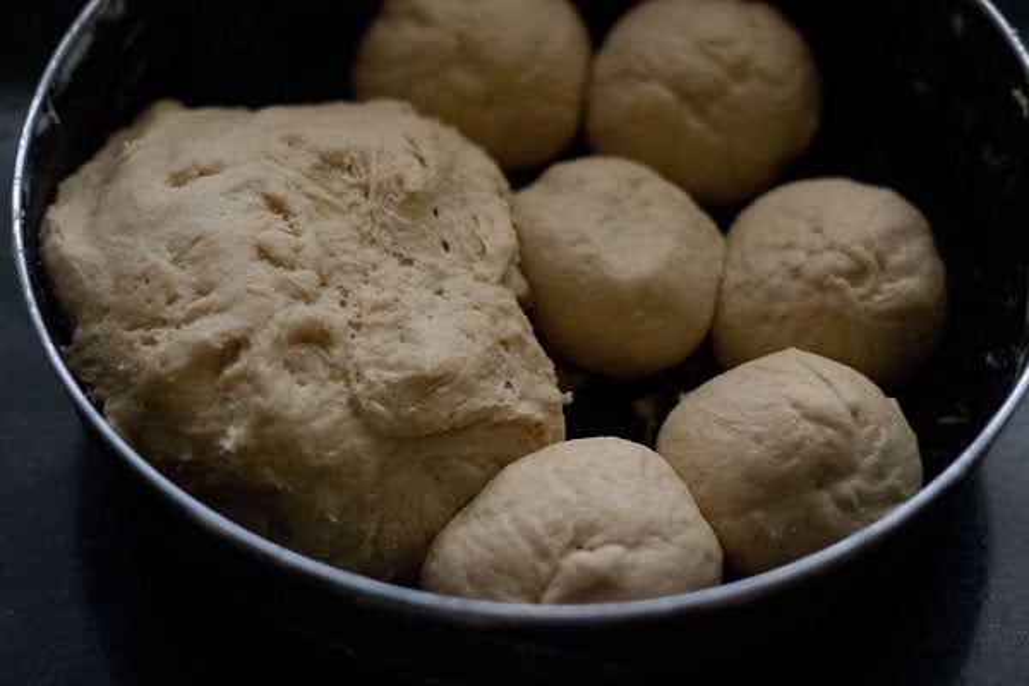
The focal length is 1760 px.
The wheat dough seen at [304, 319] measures 125 millimetres across.
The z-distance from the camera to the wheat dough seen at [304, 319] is 419 millimetres.
